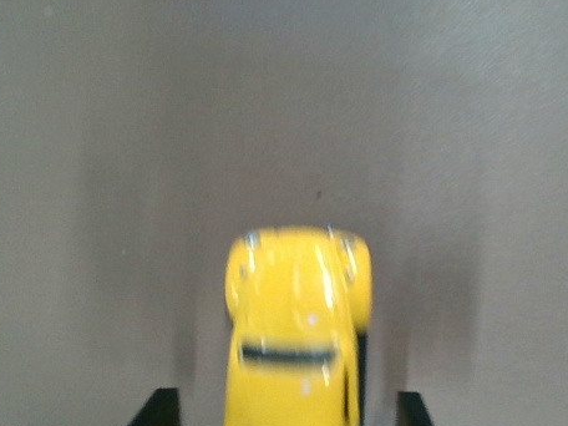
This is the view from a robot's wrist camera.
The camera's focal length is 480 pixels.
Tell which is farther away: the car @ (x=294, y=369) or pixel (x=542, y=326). pixel (x=542, y=326)
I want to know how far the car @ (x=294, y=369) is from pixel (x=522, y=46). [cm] about 13.9 centimetres
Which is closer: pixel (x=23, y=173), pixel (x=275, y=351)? pixel (x=275, y=351)
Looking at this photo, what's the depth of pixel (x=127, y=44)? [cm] about 19.3 centimetres
